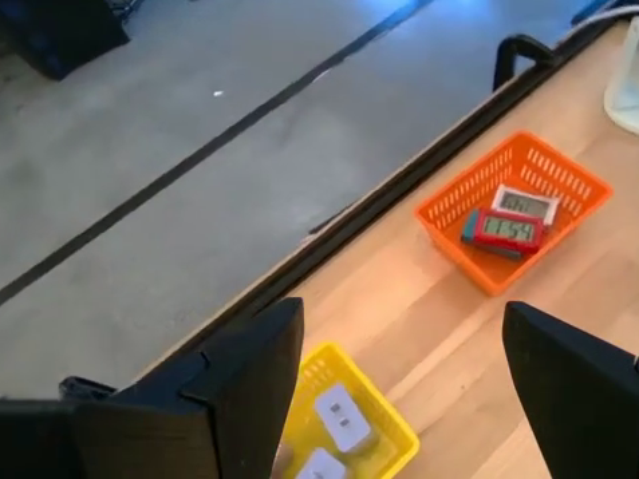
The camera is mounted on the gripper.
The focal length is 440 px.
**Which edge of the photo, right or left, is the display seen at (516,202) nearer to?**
Right

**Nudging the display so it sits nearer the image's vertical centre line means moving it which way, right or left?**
Left

